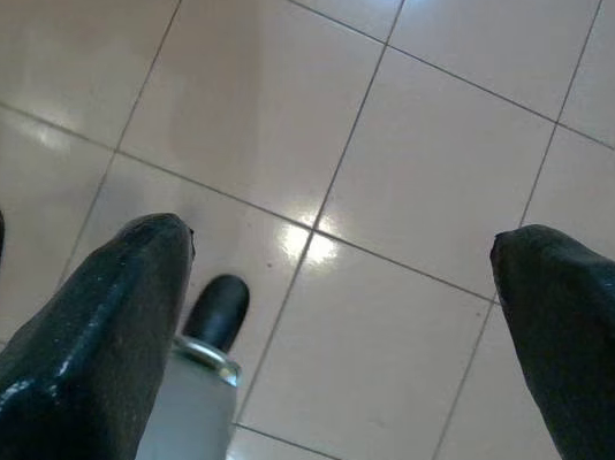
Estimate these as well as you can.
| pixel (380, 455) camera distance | 68 cm |
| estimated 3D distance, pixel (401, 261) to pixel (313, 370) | 20 cm |
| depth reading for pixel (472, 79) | 70 cm |
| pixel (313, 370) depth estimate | 66 cm |
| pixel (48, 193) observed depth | 60 cm |
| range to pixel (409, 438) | 69 cm |
